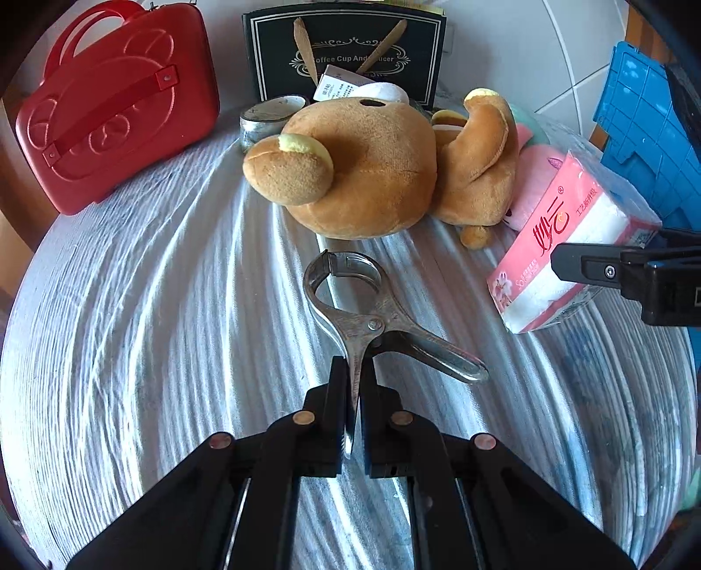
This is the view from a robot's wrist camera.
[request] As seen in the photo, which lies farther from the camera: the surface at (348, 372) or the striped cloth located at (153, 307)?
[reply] striped cloth located at (153, 307)
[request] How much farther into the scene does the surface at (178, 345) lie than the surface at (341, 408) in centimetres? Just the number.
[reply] 6.9
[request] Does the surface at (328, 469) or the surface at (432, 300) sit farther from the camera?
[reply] surface at (432, 300)
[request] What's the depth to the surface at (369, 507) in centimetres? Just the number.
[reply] 11.0
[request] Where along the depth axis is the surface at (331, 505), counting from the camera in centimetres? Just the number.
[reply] 11.1
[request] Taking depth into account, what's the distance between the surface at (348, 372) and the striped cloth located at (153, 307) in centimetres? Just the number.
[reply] 16.2
